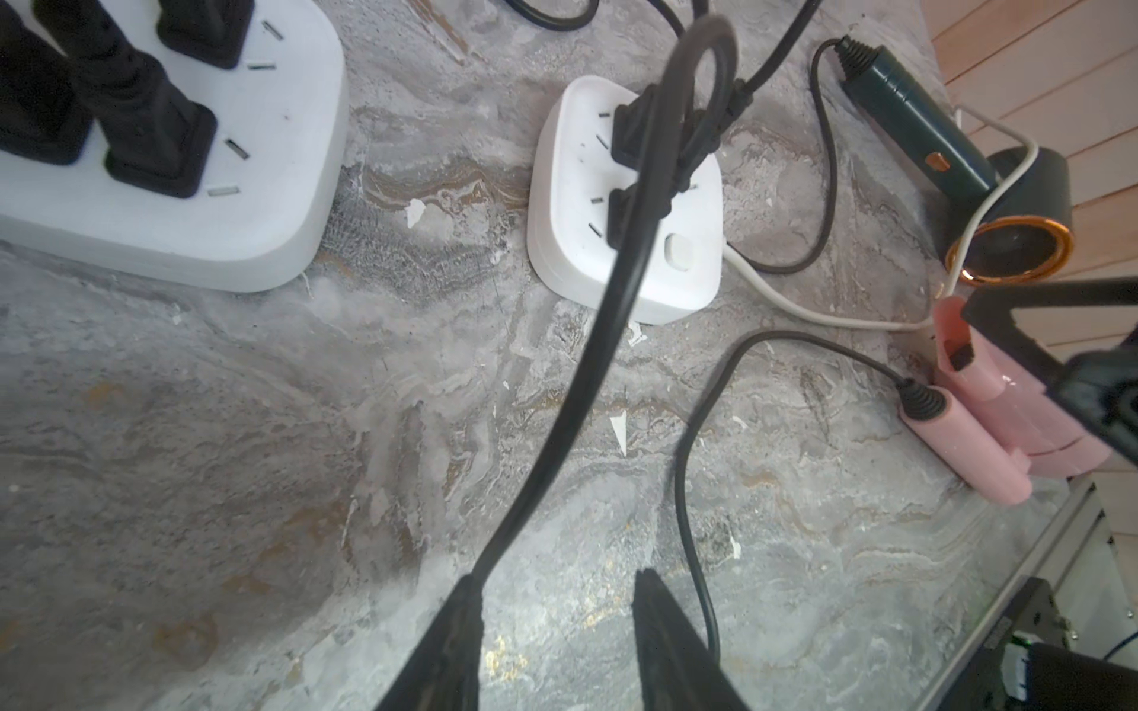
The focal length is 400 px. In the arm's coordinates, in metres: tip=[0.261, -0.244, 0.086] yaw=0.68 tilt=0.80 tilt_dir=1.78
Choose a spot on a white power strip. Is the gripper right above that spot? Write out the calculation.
White power strip: at (235, 238)
Spot straight below the gripper: (481, 538)
Error right in the picture ≈ -0.083 m
Error up in the picture ≈ 0.085 m
Picture right, in the arm's axes = (cos(yaw), sin(yaw)) = (cos(0.68), sin(0.68)) = (0.778, 0.629)
Picture up, in the arm's axes = (-sin(yaw), cos(yaw)) = (-0.629, 0.778)
Move = error right × picture right + error up × picture up = -0.083 × (0.778, 0.629) + 0.085 × (-0.629, 0.778) = (-0.118, 0.014) m
Target = tip + move = (0.261, -0.244) + (-0.118, 0.014) = (0.143, -0.230) m
Length of the move = √((-0.118)² + 0.014²) = 0.119 m
Lined up (within 0.02 m)? 0.119 ≥ 0.02, so no
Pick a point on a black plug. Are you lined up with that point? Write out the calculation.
Black plug: at (160, 129)
Spot straight below the gripper: (481, 538)
Error right in the picture ≈ -0.098 m
Error up in the picture ≈ 0.103 m
Picture right, in the arm's axes = (cos(yaw), sin(yaw)) = (cos(0.68), sin(0.68)) = (0.778, 0.629)
Picture up, in the arm's axes = (-sin(yaw), cos(yaw)) = (-0.629, 0.778)
Move = error right × picture right + error up × picture up = -0.098 × (0.778, 0.629) + 0.103 × (-0.629, 0.778) = (-0.141, 0.018) m
Target = tip + move = (0.261, -0.244) + (-0.141, 0.018) = (0.120, -0.226) m
Length of the move = √((-0.141)² + 0.018²) = 0.142 m
Lined up (within 0.02 m)? 0.142 ≥ 0.02, so no
